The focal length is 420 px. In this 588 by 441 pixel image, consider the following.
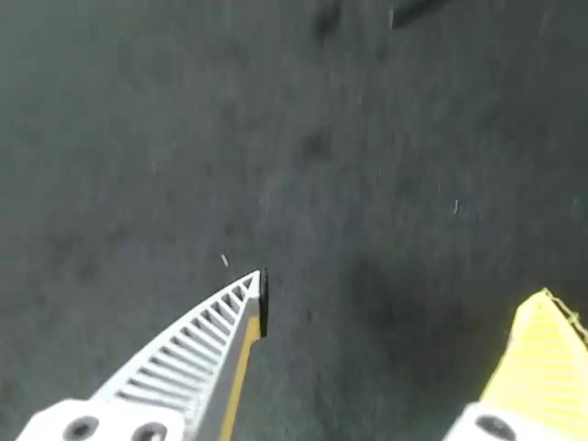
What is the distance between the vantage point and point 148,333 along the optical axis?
179mm

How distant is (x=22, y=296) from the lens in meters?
0.207

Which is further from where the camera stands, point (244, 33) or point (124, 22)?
point (124, 22)

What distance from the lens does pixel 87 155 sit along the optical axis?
0.710ft

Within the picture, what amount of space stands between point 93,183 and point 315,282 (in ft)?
0.413

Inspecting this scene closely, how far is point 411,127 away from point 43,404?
0.199 metres

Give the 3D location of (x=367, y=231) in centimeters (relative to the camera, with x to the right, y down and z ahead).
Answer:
(3.2, 0.6, 15.9)

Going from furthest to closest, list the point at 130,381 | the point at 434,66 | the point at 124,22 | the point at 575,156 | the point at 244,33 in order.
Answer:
the point at 124,22, the point at 244,33, the point at 434,66, the point at 575,156, the point at 130,381

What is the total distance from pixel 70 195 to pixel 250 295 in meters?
0.144

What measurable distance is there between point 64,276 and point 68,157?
63mm

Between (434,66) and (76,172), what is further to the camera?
(76,172)

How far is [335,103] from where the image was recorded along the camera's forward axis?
0.177m

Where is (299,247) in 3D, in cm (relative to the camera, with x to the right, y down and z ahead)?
(0.6, 1.3, 16.6)

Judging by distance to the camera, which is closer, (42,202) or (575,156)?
(575,156)

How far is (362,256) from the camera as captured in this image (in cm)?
15.7

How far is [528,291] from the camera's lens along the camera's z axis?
0.449ft

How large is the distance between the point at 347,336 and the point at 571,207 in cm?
8.7

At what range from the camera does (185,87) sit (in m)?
0.207

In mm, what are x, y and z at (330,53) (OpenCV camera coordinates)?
(20, -71, 185)

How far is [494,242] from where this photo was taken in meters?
0.144

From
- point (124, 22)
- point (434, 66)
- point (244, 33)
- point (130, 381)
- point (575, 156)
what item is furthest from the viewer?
point (124, 22)

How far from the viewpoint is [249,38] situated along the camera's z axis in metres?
0.202

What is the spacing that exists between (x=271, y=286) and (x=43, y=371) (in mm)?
116
